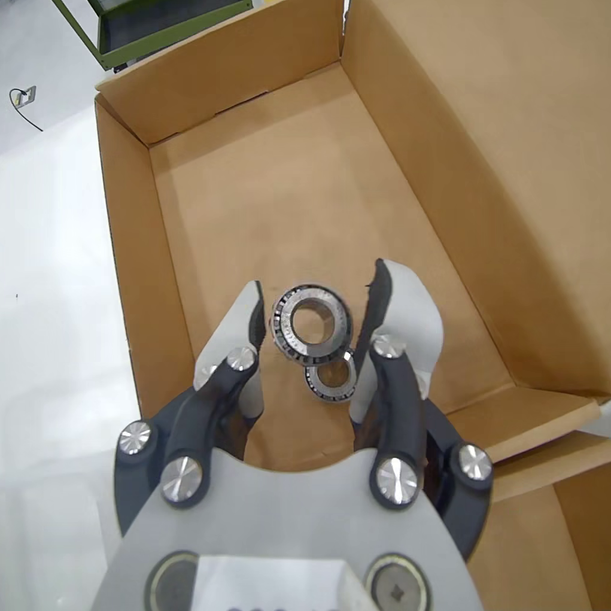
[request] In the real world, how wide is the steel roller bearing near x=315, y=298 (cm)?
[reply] Roughly 3.4 centimeters.
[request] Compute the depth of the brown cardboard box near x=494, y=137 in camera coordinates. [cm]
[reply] Roughly 14.0 centimeters.
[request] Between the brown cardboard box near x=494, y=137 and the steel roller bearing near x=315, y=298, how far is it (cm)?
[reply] Roughly 12.3 centimeters.
